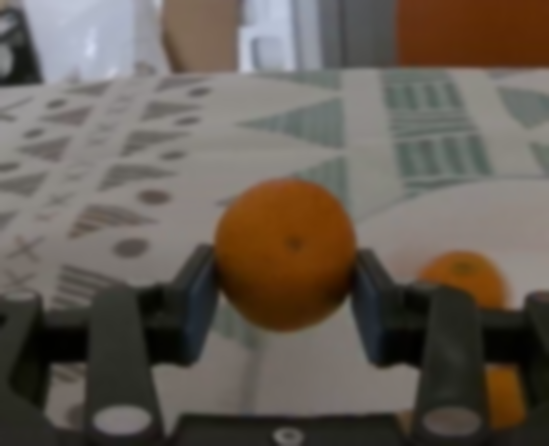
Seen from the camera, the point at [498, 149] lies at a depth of 32 cm.
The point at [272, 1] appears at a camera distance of 156 cm.
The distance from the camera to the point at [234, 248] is 12 cm.
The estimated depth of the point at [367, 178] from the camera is 32 cm.
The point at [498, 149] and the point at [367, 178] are 9 cm apart.
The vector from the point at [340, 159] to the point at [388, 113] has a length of 6 cm.
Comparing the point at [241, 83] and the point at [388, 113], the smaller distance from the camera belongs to the point at [388, 113].
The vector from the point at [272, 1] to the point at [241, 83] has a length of 125 cm.
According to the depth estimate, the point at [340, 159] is 33 cm from the camera.
